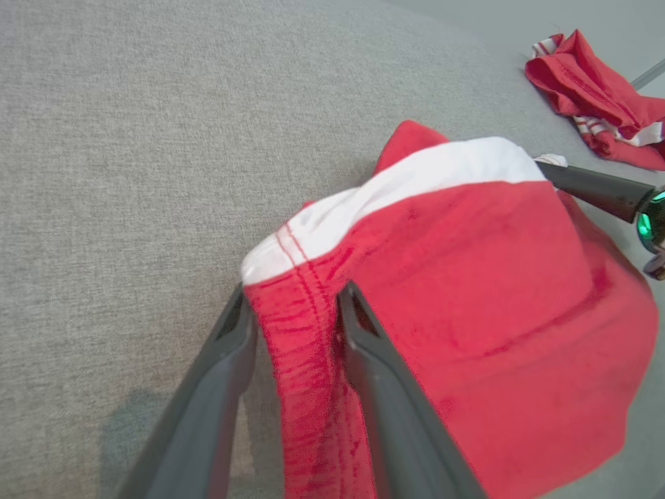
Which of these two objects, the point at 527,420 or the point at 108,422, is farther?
the point at 527,420

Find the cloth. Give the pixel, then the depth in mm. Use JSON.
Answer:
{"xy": [485, 312], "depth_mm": 167}

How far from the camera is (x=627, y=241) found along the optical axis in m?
0.311

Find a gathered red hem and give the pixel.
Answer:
(305, 361)

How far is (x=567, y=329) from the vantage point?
0.188m

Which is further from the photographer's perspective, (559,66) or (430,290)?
(559,66)

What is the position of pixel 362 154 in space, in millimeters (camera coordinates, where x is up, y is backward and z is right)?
(56, -203, 18)

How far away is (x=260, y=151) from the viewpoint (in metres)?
0.173

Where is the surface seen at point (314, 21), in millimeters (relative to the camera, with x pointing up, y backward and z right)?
(170, -248, -14)

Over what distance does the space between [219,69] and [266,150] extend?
59 mm

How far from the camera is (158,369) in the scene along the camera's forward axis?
0.390ft

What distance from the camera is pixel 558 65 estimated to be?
1.188ft

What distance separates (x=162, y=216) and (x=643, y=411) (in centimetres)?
33.8

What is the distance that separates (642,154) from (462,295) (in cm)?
41.0

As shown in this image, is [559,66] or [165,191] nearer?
[165,191]

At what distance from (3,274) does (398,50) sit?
11.56 inches

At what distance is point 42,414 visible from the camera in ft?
0.328

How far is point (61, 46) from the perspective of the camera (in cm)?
15.2

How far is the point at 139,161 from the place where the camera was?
144 millimetres
